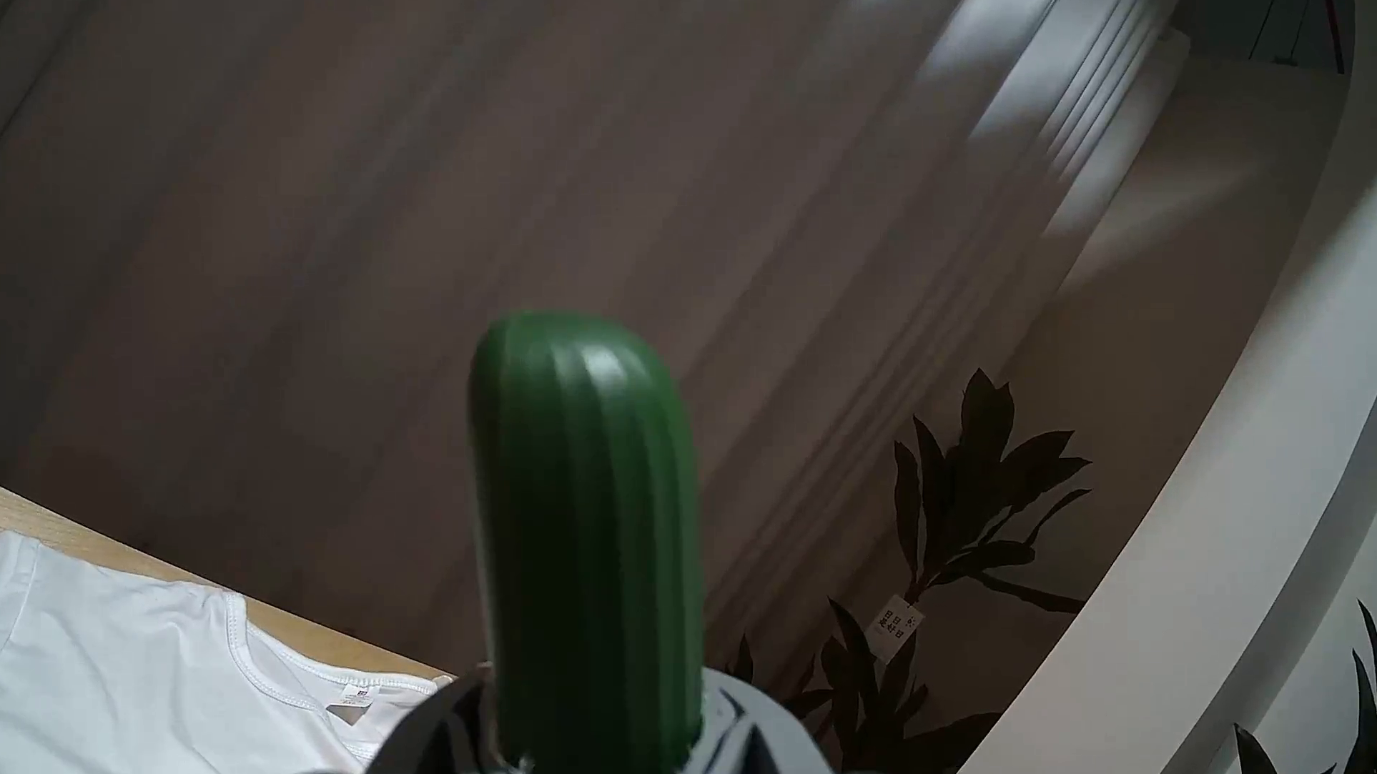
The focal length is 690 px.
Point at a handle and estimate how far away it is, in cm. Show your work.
Location: (586, 650)
Edges: (494, 674), (703, 656)
Size in pixels = sqrt((703 - 494)**2 + (674 - 656)**2) = 210 px
True size ~ 2.8 cm
Depth = focal length * true size / size in pixels = 690 * 2.8 / 210 = 9.2 cm
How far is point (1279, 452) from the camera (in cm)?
78.8
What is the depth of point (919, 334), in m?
1.520
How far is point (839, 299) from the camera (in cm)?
136.6
